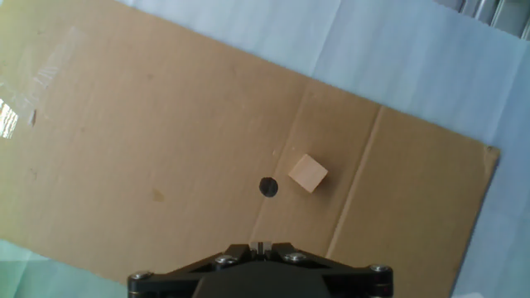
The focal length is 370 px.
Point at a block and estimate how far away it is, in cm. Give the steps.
Position in the image: (308, 173)
Opposite edges: (297, 164), (319, 182)
Span in the image = √((319 - 297)² + (182 - 164)²) = 28 px
Actual span ≈ 3.0 cm
Distance = focal length × actual span / span in the image = 370 × 3.0 / 28 = 39.6 cm
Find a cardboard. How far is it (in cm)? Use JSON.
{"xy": [164, 118], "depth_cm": 41.6}
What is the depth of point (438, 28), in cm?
43.3
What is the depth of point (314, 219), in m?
0.418
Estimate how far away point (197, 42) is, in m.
0.420
